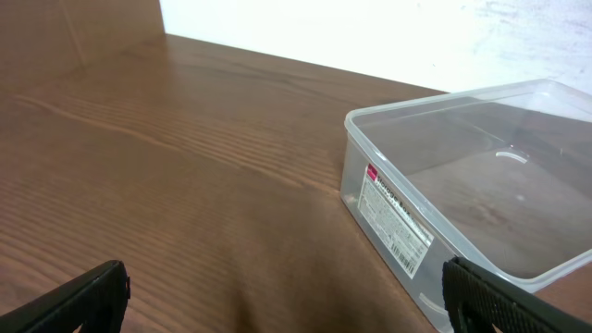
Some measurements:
1. hmm, the container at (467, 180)... left of my hand or right?
[1] right
[2] left
[1] right
2. Distance the end effector must still advance to draw even with the container?
[1] 40.1 cm
[2] 25.5 cm
[3] 63.0 cm
[2] 25.5 cm
